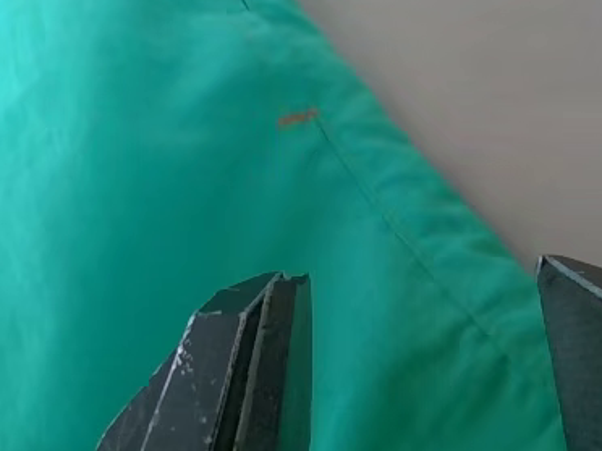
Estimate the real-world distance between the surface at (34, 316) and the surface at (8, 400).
14 mm
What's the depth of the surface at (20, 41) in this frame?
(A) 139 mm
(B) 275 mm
A
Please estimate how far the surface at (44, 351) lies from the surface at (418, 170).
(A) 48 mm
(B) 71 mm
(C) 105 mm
B
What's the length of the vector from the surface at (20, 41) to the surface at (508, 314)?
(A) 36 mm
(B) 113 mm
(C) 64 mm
B
